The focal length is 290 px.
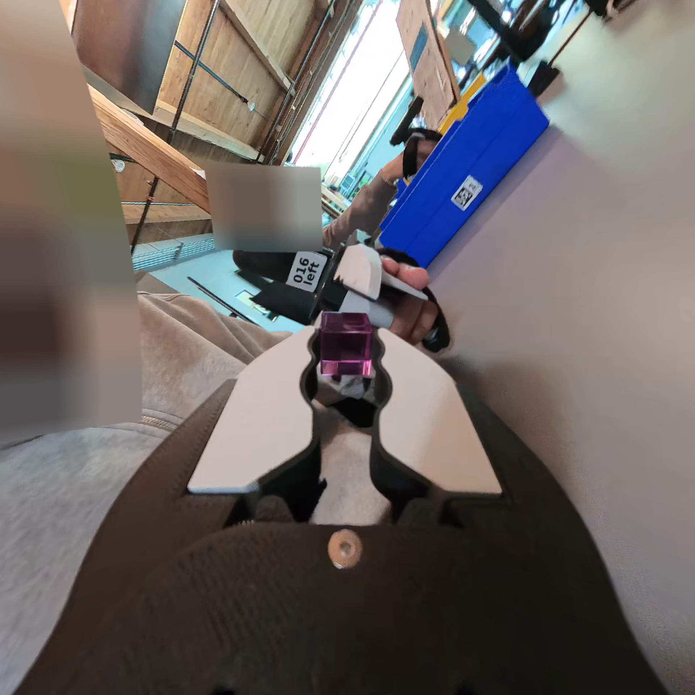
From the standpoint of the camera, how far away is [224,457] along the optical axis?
2.75 inches

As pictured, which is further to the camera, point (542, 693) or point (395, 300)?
point (395, 300)

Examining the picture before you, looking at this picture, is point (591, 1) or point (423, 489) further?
point (591, 1)

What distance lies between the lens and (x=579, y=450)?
0.135 meters

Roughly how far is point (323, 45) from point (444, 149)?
6.705 m

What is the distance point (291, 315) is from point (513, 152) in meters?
1.104

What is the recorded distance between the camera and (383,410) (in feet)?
0.278

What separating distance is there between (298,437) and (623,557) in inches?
4.87

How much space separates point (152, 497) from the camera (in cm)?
6.1

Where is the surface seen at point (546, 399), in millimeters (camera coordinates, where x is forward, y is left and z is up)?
(164, -112, -29)

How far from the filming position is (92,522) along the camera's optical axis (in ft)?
0.605

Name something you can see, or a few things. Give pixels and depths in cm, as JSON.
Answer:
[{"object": "purple cube", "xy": [346, 348], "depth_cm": 13.7}, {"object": "desk", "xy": [582, 338], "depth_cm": 16.8}, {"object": "blue bin", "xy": [462, 188], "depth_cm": 45.8}]

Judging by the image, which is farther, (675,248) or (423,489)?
(675,248)

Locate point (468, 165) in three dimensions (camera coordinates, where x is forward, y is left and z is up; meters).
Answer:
(0.442, -0.183, 0.276)

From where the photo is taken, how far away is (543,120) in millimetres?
412

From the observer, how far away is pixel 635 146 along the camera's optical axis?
0.226 meters

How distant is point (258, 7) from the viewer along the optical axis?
3.696 metres

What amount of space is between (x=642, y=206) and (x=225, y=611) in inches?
11.14
